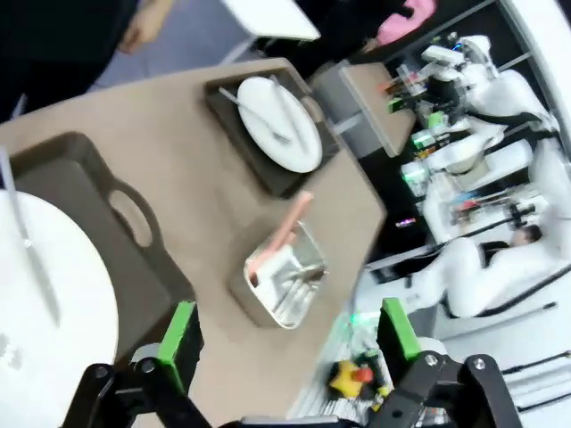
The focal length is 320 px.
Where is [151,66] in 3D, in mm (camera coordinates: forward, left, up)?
(1554, 738, 843)

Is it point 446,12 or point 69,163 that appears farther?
point 446,12

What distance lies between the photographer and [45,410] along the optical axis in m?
0.21

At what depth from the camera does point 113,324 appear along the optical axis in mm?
308

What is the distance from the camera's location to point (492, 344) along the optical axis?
256.0 cm

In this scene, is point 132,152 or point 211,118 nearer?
point 132,152

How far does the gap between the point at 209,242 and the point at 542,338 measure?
3.26m

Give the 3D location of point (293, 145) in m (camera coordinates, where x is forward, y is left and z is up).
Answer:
(0.755, -0.022, 0.173)

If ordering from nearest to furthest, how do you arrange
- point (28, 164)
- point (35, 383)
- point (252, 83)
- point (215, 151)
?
point (35, 383) < point (28, 164) < point (215, 151) < point (252, 83)

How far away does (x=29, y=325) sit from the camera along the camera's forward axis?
24.5cm

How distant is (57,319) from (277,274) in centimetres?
36.9

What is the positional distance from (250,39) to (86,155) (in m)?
0.81

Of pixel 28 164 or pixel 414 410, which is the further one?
pixel 28 164

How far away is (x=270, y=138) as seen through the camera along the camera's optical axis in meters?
0.70

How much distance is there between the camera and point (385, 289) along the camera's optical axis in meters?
0.94

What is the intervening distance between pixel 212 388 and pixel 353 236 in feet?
1.76

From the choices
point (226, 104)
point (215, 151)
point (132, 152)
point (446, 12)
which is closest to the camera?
point (132, 152)

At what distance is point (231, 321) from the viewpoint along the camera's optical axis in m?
0.46

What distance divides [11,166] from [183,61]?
69.47 inches

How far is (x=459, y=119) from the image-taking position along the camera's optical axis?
606 millimetres

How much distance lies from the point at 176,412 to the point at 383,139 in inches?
74.91

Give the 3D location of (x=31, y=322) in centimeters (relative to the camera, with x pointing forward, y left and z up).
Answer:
(24.8, 25.9, -10.6)

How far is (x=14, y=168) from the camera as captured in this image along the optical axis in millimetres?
279
